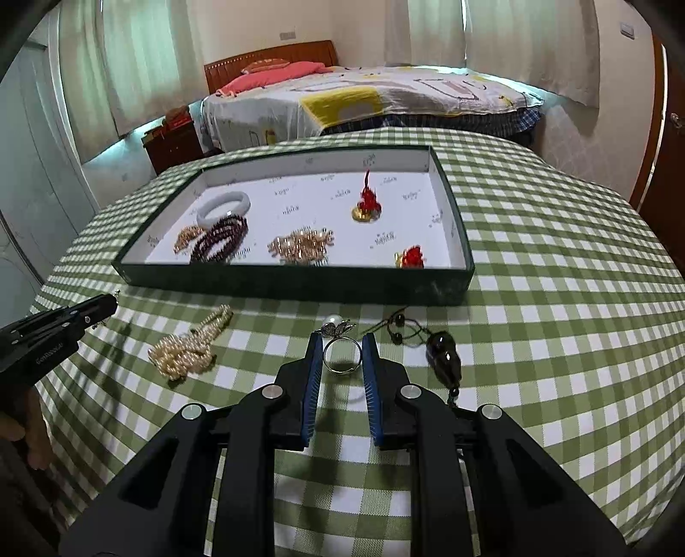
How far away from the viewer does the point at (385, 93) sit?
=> Looks like 22.4 in.
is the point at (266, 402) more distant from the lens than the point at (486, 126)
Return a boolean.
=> false
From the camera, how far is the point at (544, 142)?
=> Close to 42.5 in.
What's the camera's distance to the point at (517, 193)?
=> About 10.2 in.
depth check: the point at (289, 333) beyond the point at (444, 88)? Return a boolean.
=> false
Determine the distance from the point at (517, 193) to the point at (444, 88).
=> My estimate is 31.7 in.
